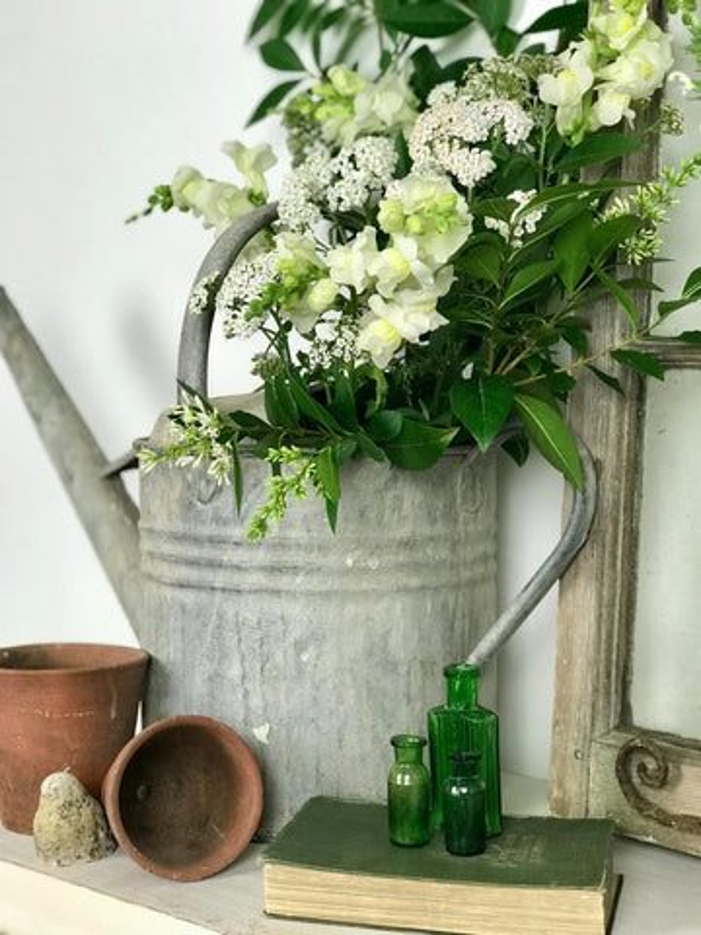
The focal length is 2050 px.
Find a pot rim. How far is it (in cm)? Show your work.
Pixel: (242, 824)
Edge pixels: (158, 721), (209, 875)
Apparent size = √((209 - 158)² + (875 - 721)²) = 162 px
True size ≈ 11.1 cm
Distance = focal length · true size / apparent size = 2050 · 11.1 / 162 = 140.5 cm
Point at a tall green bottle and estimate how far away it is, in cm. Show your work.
Pixel: (462, 737)
Edge pixels: (458, 663), (489, 834)
Apparent size = √((489 - 458)² + (834 - 663)²) = 174 px
True size ≈ 11.8 cm
Distance = focal length · true size / apparent size = 2050 · 11.8 / 174 = 139.0 cm
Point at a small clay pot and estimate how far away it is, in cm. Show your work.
Pixel: (184, 797)
Edge pixels: (162, 875), (207, 717)
Apparent size = √((207 - 162)² + (875 - 717)²) = 164 px
True size ≈ 11.6 cm
Distance = focal length · true size / apparent size = 2050 · 11.6 / 164 = 145.0 cm
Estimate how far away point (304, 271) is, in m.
1.370
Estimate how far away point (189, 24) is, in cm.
186.4
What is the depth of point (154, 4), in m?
1.894
